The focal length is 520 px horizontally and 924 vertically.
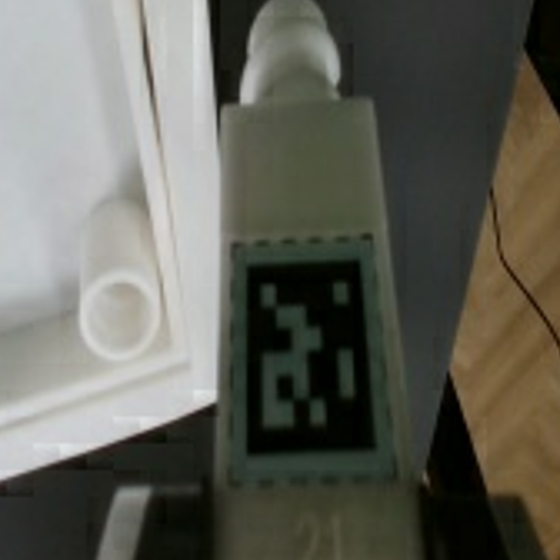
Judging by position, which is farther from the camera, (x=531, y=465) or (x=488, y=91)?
(x=531, y=465)

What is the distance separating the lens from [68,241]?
0.234m

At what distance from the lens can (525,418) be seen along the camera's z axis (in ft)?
6.450

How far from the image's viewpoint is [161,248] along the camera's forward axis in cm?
21.5

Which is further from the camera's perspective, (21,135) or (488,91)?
(488,91)

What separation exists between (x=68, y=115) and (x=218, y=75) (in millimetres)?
60

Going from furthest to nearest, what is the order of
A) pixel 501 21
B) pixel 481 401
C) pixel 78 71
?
pixel 481 401, pixel 501 21, pixel 78 71

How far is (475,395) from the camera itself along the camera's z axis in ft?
5.955

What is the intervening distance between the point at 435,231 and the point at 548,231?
4.770 ft

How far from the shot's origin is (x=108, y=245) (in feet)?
0.727

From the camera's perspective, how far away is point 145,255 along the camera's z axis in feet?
0.737

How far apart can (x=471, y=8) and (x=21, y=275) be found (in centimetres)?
21.1

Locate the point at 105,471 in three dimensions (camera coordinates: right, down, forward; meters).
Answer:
(-0.103, 0.063, 0.313)

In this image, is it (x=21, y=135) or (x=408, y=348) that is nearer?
(x=21, y=135)

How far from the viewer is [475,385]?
1790mm

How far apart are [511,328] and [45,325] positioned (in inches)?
66.49

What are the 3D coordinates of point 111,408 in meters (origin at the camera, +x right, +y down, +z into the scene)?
(-0.078, 0.033, 0.246)

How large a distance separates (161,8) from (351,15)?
8.7cm

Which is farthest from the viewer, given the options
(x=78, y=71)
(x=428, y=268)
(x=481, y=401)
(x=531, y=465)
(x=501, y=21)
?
(x=531, y=465)

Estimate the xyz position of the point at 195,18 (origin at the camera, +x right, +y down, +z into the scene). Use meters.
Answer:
(-0.028, -0.049, 0.173)

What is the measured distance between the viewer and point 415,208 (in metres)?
0.279

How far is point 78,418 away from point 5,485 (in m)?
0.087

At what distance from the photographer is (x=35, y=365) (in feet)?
0.789
